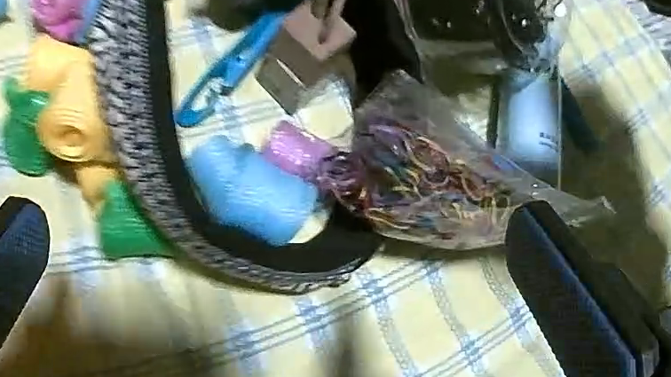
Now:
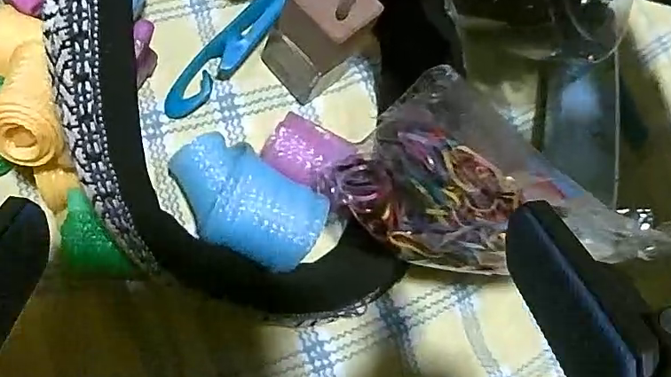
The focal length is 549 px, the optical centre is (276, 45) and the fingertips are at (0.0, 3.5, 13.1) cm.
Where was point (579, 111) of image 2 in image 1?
[526, 115]
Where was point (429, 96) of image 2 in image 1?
[391, 94]
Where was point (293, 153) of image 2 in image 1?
[286, 151]
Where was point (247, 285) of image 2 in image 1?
[252, 257]
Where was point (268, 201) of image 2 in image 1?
[268, 189]
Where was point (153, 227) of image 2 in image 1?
[187, 202]
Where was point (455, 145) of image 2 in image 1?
[415, 136]
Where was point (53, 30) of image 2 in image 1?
[103, 50]
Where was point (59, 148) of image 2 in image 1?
[103, 146]
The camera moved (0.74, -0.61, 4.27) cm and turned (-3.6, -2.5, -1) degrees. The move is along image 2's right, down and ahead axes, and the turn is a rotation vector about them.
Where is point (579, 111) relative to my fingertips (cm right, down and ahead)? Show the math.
Match in image 1: (526, 115)
Lens distortion: too large to triangulate
Depth by eye: about 19.6 cm
Right of the camera: about 12.2 cm
Down from the camera: about 2.6 cm
Offset = (right, down, depth) - fingertips = (12.2, 2.6, 19.6) - (0.0, 3.5, 13.1) = (12.2, -0.9, 6.5) cm
Would the fingertips close on that exact spot? no
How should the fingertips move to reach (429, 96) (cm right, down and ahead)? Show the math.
Match in image 1: (391, 94)
Lens distortion: small
Corrected for the turn = (391, 94) rotated by (3.6, 2.5, 1) degrees = (415, 62)
Shift in y = 62 - 96 = -34 px
Pixels from centre = 62 - 45 = 17 px
Depth = (focal length * move down - pixels from centre * move ahead) / shift = (549 * (-0.61) - 17 * 4.27) / (-34) = (-334.89 - 72.59) / (-34) = -407.48 / (-34) = 12.0 cm
Right of the camera = (x - centre x) * depth / focal length = (429 - 276) * 12.0 / 549 = 3.3 cm
Down from the camera = (y - centre y) * depth / focal length = (96 - 45) * 12.0 / 549 = 1.1 cm
Offset = (right, down, depth) - fingertips = (3.3, 1.1, 12.0) - (0.0, 3.5, 13.1) = (3.3, -2.4, -1.1) cm
Would the fingertips close on that exact spot? no
